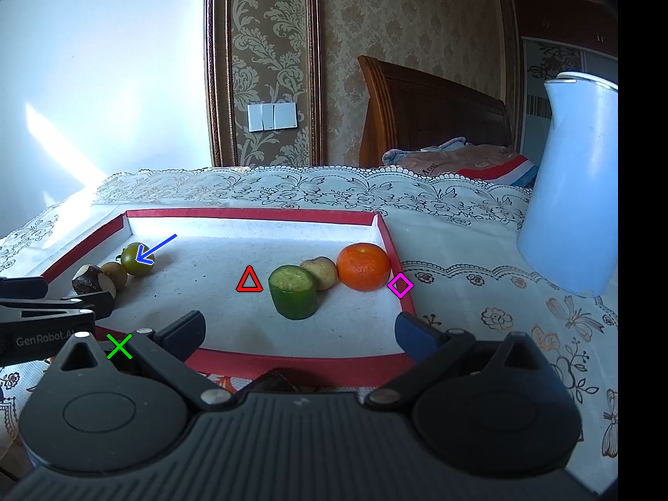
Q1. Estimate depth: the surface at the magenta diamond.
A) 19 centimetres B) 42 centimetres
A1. A) 19 centimetres

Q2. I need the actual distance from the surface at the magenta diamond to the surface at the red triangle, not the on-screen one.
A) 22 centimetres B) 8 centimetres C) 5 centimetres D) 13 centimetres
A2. D) 13 centimetres

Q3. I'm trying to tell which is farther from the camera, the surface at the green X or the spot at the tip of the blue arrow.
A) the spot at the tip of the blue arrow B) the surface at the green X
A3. A) the spot at the tip of the blue arrow

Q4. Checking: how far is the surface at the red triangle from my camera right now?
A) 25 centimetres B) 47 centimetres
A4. A) 25 centimetres

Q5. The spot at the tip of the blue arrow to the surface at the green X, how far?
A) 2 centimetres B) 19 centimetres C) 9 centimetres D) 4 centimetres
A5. B) 19 centimetres

